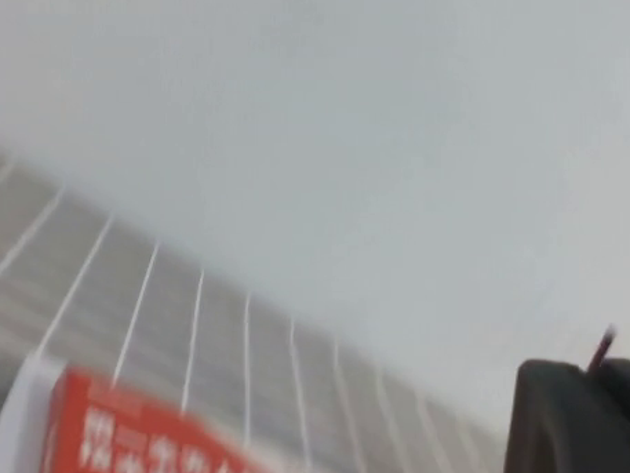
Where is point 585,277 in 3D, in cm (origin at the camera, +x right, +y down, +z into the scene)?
(25.6, 4.0, 81.7)

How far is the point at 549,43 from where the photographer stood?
2.403 ft

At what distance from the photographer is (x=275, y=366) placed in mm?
678

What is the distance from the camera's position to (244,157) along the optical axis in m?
0.751

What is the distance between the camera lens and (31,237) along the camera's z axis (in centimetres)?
62.9

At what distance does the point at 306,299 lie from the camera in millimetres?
802

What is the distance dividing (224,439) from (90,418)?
0.266 feet

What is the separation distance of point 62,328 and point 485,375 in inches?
18.24

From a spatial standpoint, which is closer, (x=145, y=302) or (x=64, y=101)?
(x=145, y=302)

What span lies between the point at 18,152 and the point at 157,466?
435mm

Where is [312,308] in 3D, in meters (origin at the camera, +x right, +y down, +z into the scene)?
(-0.003, 0.069, 0.805)

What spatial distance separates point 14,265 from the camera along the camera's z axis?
22.59 inches

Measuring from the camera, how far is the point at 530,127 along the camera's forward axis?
2.490 feet

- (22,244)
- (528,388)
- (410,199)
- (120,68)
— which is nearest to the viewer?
(528,388)

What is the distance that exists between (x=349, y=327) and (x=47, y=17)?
395 millimetres

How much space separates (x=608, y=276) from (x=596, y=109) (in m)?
0.164

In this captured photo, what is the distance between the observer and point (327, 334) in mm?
816

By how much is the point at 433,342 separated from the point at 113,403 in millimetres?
467

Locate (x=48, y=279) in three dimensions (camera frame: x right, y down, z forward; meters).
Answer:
(-0.189, 0.030, 0.584)

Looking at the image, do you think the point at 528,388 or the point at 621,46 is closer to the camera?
the point at 528,388

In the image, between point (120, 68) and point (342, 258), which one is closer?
point (120, 68)

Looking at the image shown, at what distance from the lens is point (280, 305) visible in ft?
2.618

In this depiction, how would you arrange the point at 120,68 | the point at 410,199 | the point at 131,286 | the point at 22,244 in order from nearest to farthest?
the point at 22,244
the point at 131,286
the point at 120,68
the point at 410,199
